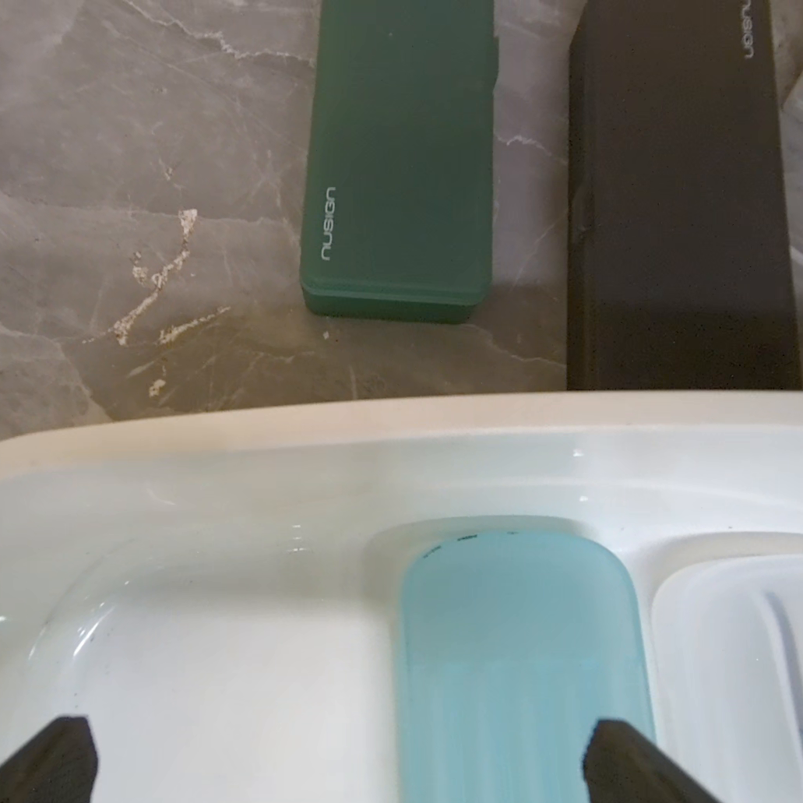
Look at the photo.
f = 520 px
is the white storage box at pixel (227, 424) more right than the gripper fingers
No.

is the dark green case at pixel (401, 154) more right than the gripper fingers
Yes.

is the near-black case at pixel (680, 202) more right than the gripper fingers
Yes.

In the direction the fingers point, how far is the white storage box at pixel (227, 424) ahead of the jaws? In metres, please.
0.04

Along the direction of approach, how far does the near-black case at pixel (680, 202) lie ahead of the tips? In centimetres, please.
14

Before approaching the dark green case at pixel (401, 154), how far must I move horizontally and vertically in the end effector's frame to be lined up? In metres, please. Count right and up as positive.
(0.03, 0.09)

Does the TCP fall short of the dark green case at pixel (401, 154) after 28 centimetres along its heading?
No.

